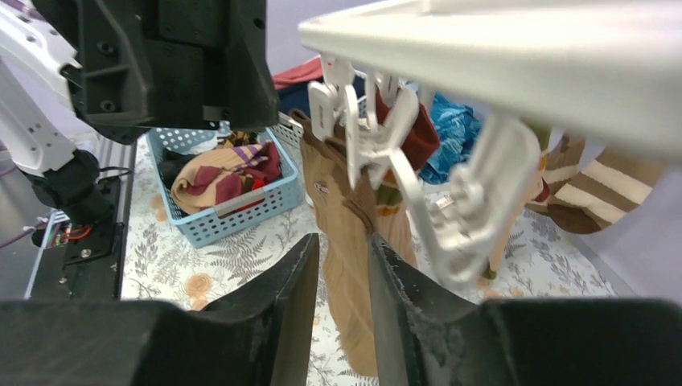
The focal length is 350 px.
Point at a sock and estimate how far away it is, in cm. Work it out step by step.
Pixel: (610, 188)
Endpoints: (586, 166), (627, 213)
Span in pixels = √((627 − 586)² + (213 − 166)²) = 62 px
Actual span ≈ 7.1 cm
Distance from the camera = focal length × actual span / span in pixels = 350 × 7.1 / 62 = 40.1 cm
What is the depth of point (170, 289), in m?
0.531
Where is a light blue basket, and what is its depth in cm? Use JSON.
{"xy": [204, 227], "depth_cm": 55.1}
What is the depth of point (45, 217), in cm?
63.6
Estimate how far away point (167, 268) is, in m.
0.557
